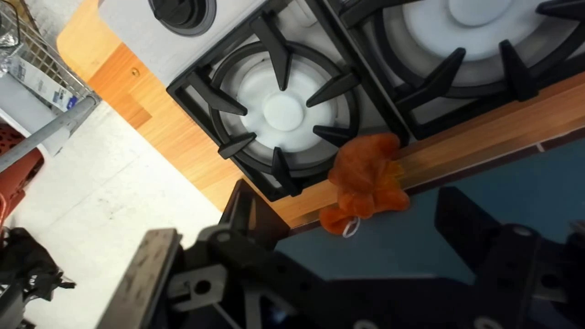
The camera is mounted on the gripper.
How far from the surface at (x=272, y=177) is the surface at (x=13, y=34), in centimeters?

around 92.3cm

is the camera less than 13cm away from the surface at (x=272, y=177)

nope

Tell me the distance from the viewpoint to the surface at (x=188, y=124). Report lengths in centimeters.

around 31.1cm

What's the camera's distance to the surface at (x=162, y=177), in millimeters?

around 1235mm

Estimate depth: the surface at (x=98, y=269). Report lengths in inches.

around 70.3in

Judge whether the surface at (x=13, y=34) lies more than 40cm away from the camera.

yep

